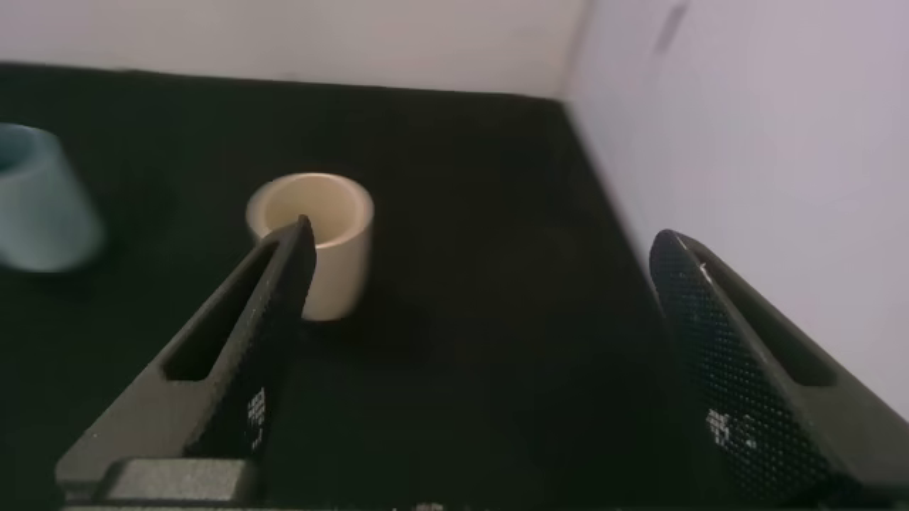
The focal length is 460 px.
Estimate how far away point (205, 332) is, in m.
0.084
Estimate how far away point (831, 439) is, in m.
0.066
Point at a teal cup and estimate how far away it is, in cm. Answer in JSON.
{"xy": [40, 198], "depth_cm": 34.5}
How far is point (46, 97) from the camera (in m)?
0.518
